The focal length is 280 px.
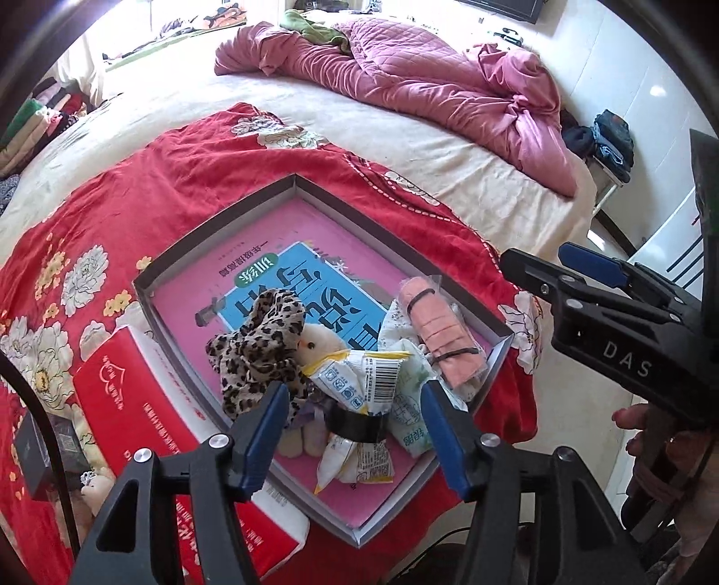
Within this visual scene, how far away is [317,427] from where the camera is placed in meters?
0.178

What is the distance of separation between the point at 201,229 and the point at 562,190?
681 mm

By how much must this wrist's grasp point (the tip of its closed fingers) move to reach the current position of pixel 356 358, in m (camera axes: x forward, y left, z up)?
(0.048, 0.000, 0.006)

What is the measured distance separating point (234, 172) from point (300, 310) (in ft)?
0.905

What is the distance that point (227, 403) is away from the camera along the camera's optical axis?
0.166 m

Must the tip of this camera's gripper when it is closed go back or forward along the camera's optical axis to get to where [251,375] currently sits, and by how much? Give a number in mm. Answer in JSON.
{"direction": "forward", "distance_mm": 29}

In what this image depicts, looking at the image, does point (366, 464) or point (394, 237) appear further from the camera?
point (394, 237)

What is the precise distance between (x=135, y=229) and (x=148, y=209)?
0.126 ft

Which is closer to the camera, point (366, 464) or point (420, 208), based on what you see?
point (366, 464)

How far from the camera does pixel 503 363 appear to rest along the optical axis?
0.811 feet

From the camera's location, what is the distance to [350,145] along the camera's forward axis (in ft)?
1.327

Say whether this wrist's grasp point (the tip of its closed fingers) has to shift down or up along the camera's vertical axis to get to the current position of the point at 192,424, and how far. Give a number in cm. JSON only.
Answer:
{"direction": "down", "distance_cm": 2.8}

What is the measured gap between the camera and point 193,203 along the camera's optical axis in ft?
0.983

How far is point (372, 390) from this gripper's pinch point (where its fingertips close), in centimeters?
4.1

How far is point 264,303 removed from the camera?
0.196m

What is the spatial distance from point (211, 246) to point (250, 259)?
0.049 meters

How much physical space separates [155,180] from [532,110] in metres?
0.836

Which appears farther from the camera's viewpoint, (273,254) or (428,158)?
(428,158)

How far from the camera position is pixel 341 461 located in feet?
0.541

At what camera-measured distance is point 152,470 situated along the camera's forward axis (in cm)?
5.6

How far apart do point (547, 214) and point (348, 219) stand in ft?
1.263

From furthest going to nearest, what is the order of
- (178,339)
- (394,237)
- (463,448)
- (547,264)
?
(394,237) > (178,339) > (547,264) > (463,448)

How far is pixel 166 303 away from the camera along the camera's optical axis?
226 mm

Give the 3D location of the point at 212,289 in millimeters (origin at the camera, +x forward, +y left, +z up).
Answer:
(243, 141, 25)

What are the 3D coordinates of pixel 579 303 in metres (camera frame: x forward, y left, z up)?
(0.080, -0.085, 0.004)

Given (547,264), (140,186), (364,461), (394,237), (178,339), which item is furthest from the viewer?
(140,186)

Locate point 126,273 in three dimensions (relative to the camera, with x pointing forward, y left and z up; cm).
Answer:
(24.3, 27.7, 4.9)
